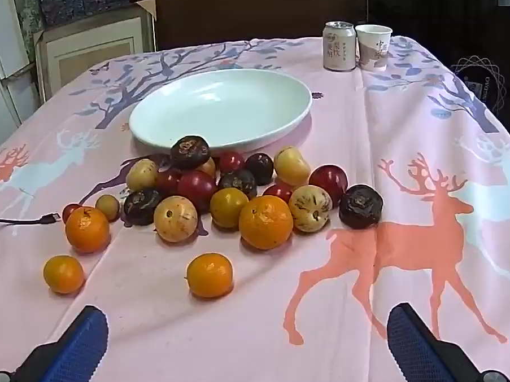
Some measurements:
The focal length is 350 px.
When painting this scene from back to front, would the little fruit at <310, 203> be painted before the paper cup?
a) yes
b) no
b)

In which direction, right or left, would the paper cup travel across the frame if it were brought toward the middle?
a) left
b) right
a)

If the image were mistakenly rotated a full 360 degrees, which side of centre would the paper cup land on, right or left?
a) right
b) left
a)

